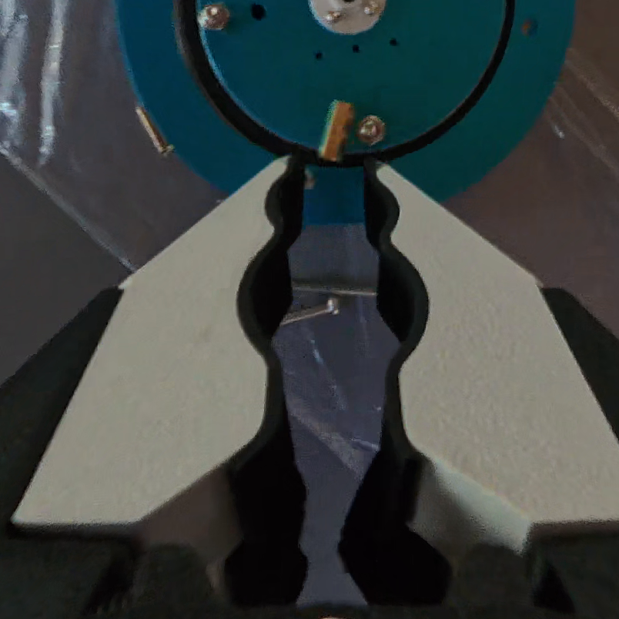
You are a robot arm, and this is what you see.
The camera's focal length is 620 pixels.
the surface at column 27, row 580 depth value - 6.4 cm
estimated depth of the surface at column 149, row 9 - 15.9 cm
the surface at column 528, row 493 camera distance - 6.8 cm
